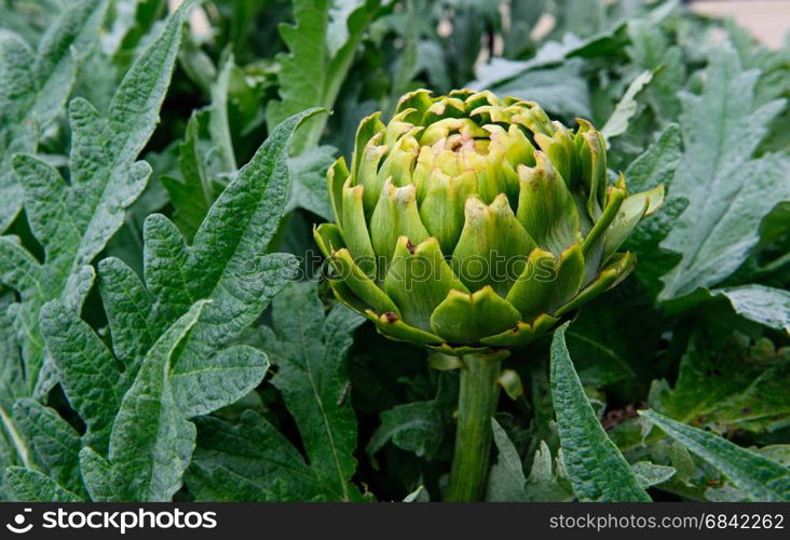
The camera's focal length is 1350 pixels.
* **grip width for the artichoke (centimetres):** 10.5
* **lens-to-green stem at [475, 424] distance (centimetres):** 45.5
